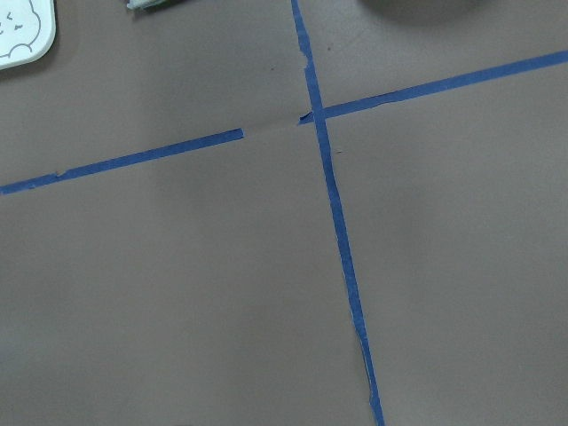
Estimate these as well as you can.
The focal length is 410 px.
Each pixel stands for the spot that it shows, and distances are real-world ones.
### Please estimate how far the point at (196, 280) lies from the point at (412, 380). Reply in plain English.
Between the point at (196, 280) and the point at (412, 380), the distance is 0.209 m.

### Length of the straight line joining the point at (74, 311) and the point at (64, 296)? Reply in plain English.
Between the point at (74, 311) and the point at (64, 296), the distance is 0.018 m.

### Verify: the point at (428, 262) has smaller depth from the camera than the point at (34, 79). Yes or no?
Yes

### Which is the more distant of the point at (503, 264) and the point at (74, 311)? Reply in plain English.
Checking the point at (503, 264) against the point at (74, 311), the farther from the camera turns out to be the point at (74, 311).

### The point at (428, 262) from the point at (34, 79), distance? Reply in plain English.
The actual distance between the point at (428, 262) and the point at (34, 79) is close to 0.426 m.

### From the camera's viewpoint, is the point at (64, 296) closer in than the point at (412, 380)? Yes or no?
No

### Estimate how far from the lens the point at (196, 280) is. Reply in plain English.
The range from the camera to the point at (196, 280) is 0.383 m.

